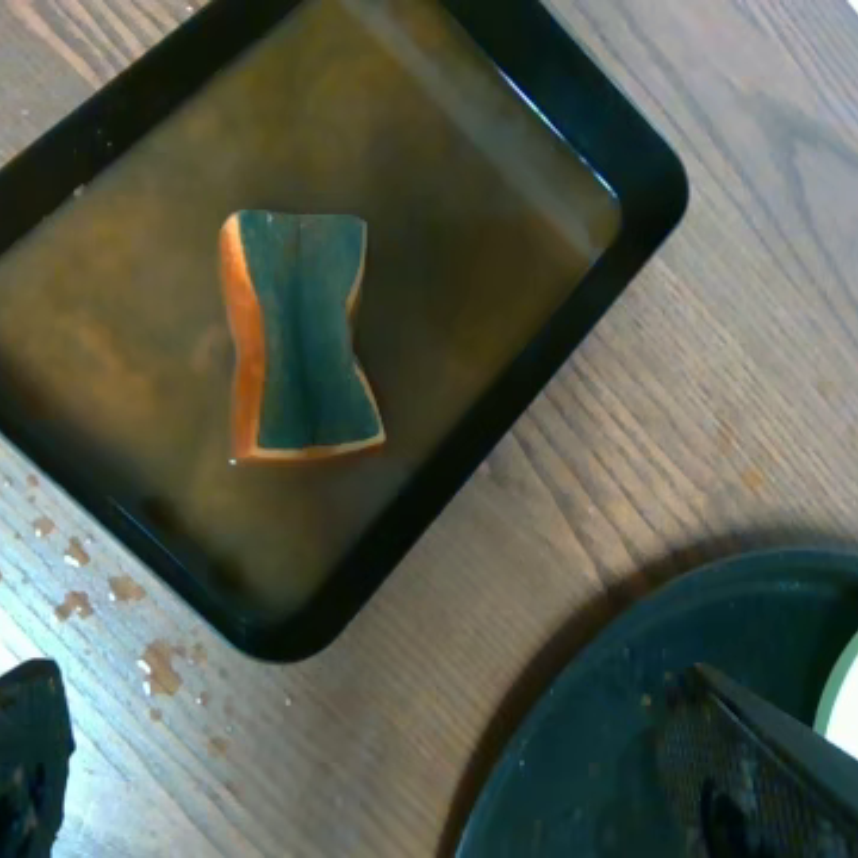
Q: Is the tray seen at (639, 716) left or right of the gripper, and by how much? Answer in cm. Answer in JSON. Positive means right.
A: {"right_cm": 11.9}
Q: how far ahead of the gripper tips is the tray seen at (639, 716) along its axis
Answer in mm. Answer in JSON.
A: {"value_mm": 177}
